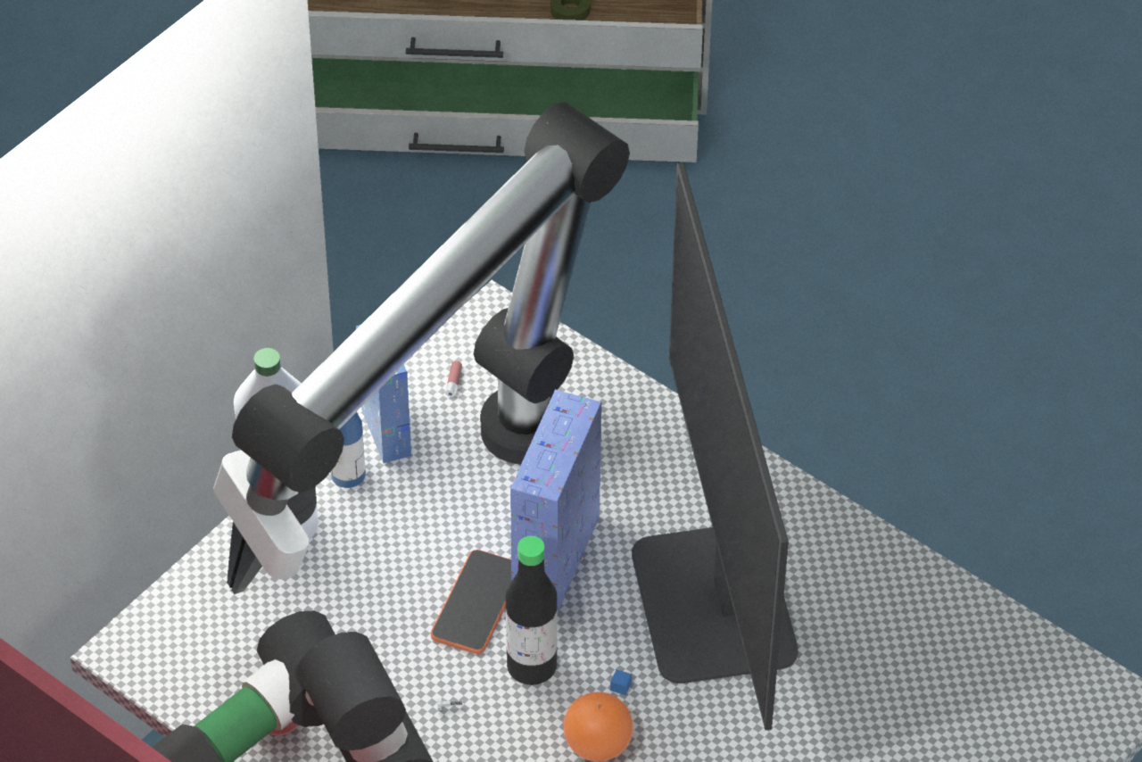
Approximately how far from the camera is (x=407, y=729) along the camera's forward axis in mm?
3779

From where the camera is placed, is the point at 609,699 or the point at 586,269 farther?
the point at 586,269

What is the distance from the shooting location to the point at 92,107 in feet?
13.29

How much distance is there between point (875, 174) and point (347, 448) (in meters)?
1.83

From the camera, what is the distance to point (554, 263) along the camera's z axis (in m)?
4.02

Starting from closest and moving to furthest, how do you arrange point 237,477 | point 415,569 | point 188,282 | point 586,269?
point 237,477
point 415,569
point 188,282
point 586,269

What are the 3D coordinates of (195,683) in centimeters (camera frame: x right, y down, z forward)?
(-44.6, 35.9, 399.9)

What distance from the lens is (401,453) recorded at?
421.4 centimetres

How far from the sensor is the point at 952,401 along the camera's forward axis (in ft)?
17.70

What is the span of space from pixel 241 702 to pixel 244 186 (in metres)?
0.95

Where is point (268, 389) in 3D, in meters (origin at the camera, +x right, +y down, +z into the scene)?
(-0.333, 0.009, 3.712)

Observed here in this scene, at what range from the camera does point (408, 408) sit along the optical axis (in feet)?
13.62

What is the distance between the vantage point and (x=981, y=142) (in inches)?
227.23

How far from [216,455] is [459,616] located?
779 mm

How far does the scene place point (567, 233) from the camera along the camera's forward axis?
3.99 meters

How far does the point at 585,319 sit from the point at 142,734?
1.05 metres

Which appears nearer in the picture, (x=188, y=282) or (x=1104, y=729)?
(x=1104, y=729)
